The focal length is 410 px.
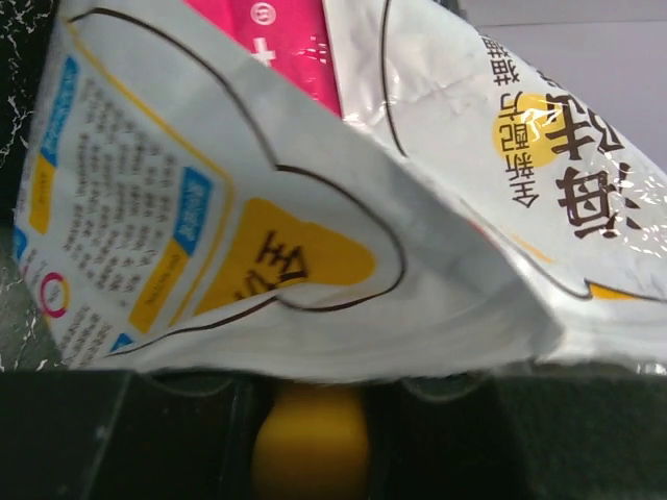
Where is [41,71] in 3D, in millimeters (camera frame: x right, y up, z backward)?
(-148, 95, -209)

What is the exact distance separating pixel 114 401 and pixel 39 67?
241 millimetres

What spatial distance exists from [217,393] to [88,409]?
1.17 inches

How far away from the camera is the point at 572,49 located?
0.655 meters

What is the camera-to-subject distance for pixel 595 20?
2.102 feet

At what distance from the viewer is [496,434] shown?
0.131 ft

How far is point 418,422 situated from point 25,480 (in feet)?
0.148

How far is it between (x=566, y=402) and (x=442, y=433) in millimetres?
21

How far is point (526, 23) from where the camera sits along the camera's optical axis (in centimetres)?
68.9

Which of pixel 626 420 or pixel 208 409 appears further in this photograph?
pixel 208 409

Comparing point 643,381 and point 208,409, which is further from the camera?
point 208,409

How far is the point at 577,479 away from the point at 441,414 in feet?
0.061

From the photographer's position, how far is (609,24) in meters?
0.637

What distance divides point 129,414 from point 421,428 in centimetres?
3.7

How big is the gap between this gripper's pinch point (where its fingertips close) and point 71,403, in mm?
119

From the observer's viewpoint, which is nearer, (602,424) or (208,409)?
(602,424)

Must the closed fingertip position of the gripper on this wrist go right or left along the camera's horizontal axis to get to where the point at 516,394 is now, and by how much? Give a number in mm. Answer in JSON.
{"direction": "right", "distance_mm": 19}

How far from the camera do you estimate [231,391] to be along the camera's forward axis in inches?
2.68

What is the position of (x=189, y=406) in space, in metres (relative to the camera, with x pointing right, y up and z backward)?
(-0.016, -0.018, -0.047)

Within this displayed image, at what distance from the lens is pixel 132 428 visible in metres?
0.040

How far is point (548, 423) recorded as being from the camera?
0.105ft

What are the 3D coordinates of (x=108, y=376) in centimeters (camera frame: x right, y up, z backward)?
(-2.0, -1.1, -3.7)

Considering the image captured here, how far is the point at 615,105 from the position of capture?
61.2 cm

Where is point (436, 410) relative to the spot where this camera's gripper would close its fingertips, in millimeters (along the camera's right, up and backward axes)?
(15, -1, 101)
